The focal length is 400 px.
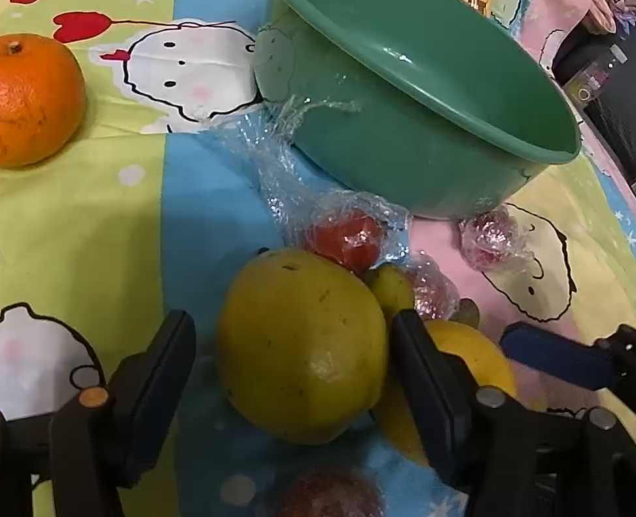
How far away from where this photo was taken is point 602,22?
1.684 feet

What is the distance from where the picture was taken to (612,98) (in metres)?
0.60

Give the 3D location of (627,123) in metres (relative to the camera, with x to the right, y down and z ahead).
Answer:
(0.623, -0.247, 0.590)

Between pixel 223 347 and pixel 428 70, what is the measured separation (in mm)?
276

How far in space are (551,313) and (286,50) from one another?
21.4cm

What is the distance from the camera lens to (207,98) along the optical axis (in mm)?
199

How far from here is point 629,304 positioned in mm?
276

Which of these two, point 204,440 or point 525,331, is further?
point 525,331

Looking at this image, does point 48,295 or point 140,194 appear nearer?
point 48,295

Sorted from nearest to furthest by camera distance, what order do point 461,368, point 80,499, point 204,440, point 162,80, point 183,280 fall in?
point 80,499 < point 461,368 < point 204,440 < point 183,280 < point 162,80

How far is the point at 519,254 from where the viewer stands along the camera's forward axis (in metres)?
0.21

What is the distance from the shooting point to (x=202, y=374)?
5.10 inches

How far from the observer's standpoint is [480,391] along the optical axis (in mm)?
81

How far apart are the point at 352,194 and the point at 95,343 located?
11.2 cm

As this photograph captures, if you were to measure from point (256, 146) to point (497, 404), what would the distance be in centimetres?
15.5

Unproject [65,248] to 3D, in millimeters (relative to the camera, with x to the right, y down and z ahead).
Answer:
(-95, -2, 130)

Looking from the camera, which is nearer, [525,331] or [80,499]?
[80,499]

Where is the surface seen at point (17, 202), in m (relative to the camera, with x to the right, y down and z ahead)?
(-0.121, -0.019, 0.127)

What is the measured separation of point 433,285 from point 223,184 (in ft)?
0.33

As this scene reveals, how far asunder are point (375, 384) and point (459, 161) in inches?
3.66

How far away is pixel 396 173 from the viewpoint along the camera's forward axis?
16.6 centimetres

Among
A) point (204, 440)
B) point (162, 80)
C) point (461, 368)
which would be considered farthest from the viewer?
point (162, 80)

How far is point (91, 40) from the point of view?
0.19 metres
